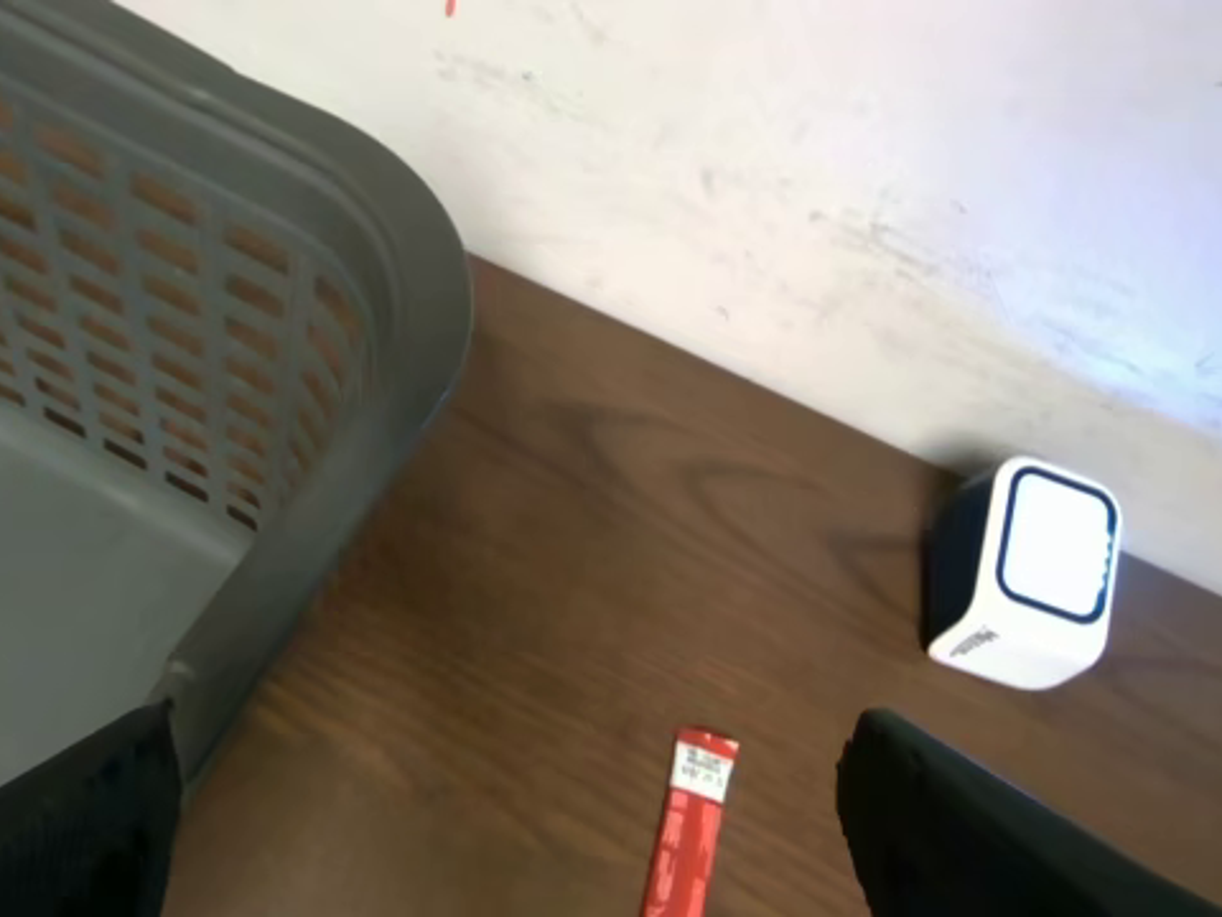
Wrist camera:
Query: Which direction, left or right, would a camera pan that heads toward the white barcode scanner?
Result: right
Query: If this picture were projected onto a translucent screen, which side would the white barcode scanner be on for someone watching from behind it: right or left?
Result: left
